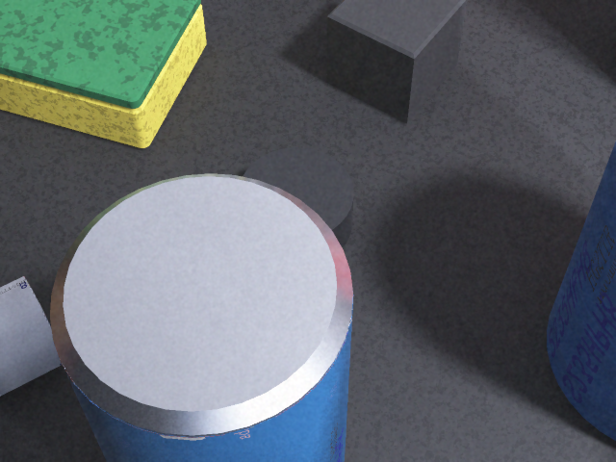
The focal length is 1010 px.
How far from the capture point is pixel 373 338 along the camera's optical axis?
360 millimetres

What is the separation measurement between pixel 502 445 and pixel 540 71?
17.2 cm

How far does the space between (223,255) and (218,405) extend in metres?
0.040

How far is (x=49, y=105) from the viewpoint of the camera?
40.5cm

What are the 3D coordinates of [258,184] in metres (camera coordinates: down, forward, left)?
(-0.012, 0.262, 0.013)

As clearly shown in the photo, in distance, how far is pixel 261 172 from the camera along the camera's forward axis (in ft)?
1.241

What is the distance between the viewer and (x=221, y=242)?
251mm

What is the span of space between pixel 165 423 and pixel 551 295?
0.188 metres

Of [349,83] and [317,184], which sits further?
[349,83]

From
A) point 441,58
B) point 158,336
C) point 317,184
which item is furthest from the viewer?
point 441,58

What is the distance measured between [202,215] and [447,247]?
0.149m

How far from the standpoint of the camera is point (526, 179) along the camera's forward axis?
399 mm

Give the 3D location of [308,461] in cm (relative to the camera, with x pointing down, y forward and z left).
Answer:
(6.1, 26.7, 0.0)

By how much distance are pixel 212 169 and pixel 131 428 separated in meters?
0.186

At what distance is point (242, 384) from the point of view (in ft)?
0.752

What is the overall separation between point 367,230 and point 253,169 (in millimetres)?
49

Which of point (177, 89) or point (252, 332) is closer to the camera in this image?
point (252, 332)

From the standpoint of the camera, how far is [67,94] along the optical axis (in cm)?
39.5

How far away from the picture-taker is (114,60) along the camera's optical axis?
0.395 meters

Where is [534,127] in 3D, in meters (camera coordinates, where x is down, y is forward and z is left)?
(-0.042, 0.414, -0.093)

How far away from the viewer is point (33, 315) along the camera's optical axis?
33.0 centimetres

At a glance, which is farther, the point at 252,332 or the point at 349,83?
the point at 349,83

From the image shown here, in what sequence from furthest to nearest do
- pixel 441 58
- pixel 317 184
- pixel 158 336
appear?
pixel 441 58 > pixel 317 184 > pixel 158 336
